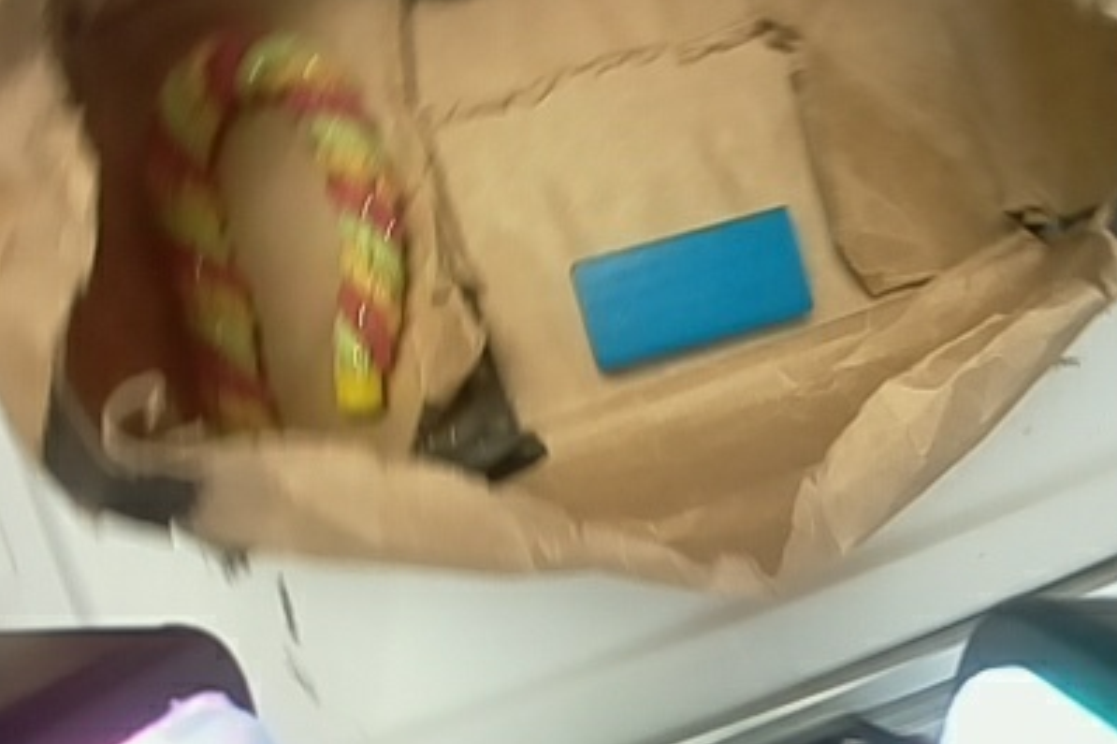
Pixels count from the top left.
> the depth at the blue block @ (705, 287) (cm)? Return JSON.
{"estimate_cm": 25.6}
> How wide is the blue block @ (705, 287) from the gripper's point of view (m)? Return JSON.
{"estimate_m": 0.030}
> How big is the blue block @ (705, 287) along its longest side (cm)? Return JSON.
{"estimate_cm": 6.2}
